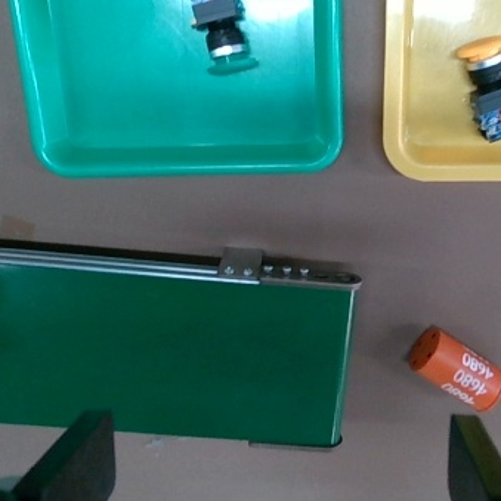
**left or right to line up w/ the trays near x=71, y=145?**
left

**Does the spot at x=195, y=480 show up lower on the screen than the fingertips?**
yes

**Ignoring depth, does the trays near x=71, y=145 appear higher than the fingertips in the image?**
yes

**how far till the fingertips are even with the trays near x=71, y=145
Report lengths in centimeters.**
33.3 cm

